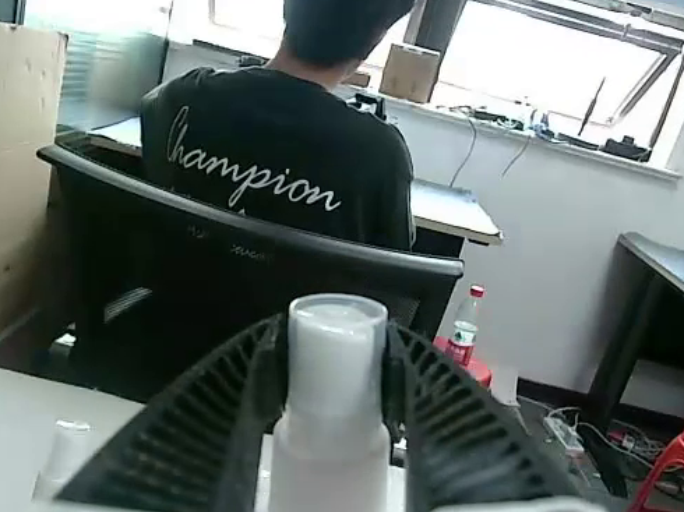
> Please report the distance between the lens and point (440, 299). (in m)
0.655 m
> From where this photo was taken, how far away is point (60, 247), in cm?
145.1 cm
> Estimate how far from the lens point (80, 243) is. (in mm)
725 mm
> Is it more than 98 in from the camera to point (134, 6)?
No
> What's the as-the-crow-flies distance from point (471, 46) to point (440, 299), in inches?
56.5 in
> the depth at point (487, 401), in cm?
10.6 cm
